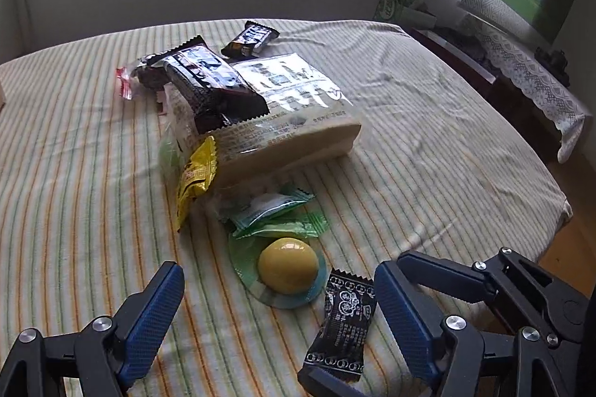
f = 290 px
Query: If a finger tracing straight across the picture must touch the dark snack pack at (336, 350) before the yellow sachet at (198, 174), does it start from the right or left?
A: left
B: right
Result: B
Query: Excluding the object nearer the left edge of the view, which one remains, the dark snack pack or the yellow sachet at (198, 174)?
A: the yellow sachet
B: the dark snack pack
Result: B
